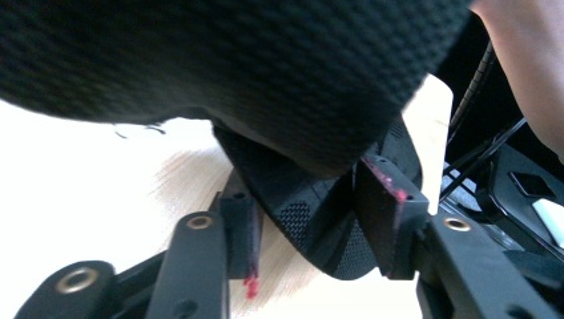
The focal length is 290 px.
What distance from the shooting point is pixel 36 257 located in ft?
0.438

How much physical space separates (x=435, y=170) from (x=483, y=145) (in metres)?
0.830

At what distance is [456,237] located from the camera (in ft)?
0.210

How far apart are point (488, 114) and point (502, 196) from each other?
0.343m

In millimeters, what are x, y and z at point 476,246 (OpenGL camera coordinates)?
(42, -18, -61)

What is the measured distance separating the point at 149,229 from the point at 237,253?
0.336 ft

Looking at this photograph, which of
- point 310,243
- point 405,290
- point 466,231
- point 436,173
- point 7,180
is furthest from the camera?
point 436,173

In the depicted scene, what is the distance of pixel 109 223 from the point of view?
153 millimetres

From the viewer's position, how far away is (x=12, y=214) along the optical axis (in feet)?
0.458

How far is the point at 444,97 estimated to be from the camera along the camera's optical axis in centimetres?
41.5

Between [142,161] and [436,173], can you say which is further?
[436,173]

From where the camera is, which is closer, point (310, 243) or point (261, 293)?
point (310, 243)

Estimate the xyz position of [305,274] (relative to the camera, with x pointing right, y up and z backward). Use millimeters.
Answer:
(14, -70, -177)

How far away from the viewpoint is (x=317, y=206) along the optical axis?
121mm

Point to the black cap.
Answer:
[266, 65]

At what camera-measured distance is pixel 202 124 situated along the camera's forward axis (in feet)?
0.718

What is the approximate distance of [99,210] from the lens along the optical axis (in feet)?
0.510
